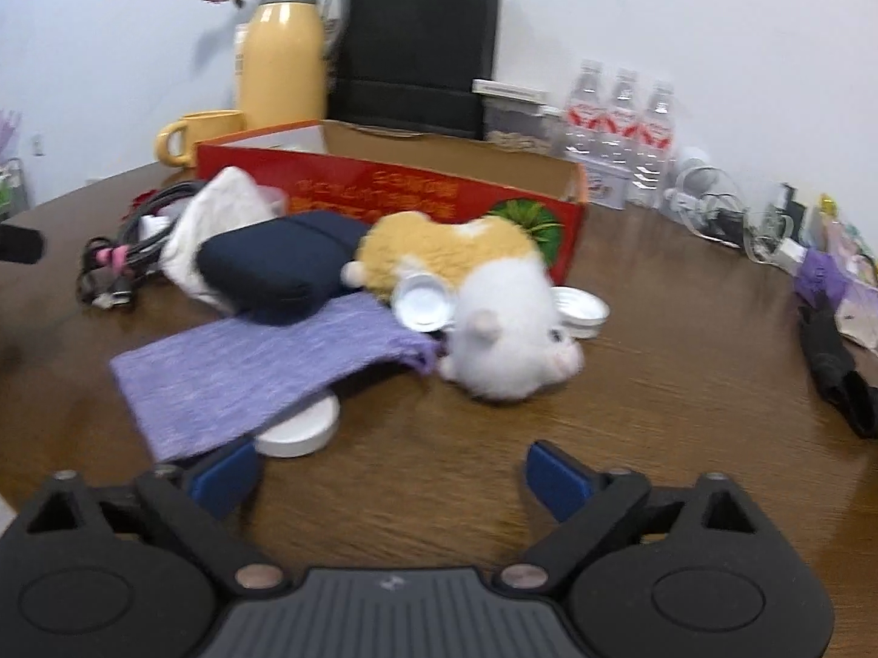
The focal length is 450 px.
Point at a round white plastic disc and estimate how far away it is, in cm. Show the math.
Position in the image: (303, 429)
Opposite edges: (288, 410), (313, 451)
Size in the image = sqrt((313 - 288)**2 + (451 - 410)**2) = 48 px
Physical size ~ 1.9 cm
Distance from the camera = focal length * physical size / size in the image = 450 * 1.9 / 48 = 17.8 cm
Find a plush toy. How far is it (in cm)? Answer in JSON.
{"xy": [509, 342], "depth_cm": 18.4}
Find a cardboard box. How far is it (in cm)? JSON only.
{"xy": [367, 175], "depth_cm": 30.6}
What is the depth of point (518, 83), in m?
0.669
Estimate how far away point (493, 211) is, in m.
0.287
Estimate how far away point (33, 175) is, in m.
1.275
